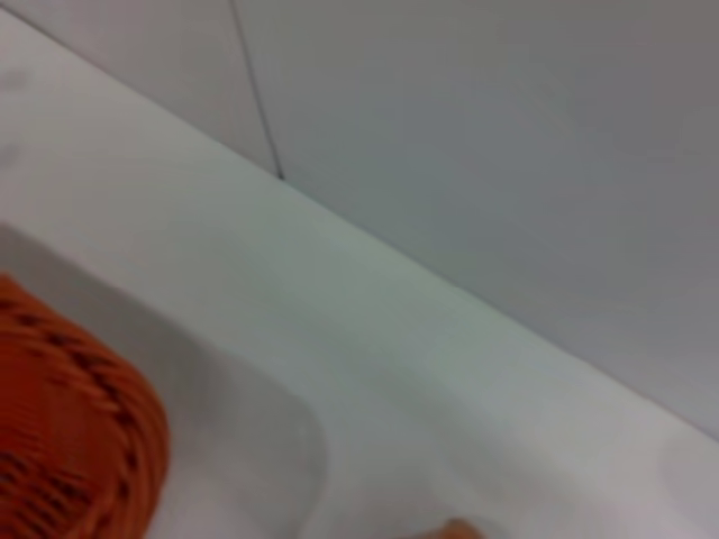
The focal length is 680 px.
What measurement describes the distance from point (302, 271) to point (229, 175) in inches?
2.82

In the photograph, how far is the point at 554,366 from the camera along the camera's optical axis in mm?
287

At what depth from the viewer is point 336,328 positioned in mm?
302

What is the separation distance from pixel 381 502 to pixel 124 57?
0.263 meters

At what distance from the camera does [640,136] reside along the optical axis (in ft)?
0.590

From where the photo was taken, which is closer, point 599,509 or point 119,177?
point 599,509

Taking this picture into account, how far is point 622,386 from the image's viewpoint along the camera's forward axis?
0.281m

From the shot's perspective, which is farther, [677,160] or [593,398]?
[593,398]

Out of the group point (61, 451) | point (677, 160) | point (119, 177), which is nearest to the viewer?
point (677, 160)

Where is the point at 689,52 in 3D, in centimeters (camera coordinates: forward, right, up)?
(15.4, 7.2, 4.9)

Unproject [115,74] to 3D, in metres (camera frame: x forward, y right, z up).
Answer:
(0.388, -0.142, 0.111)

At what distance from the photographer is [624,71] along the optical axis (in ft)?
0.553

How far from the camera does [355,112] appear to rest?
25.7cm

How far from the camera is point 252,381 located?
0.291 m

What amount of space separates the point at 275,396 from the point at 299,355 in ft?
0.068

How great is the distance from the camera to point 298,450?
274mm

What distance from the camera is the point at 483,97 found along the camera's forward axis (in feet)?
0.676

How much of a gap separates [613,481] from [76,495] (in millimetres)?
203

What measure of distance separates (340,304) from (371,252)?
32mm

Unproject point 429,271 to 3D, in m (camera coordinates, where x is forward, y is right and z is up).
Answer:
(0.315, 0.029, 0.000)

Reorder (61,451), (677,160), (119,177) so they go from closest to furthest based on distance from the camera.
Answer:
(677,160) → (61,451) → (119,177)

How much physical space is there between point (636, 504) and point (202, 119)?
0.880 feet
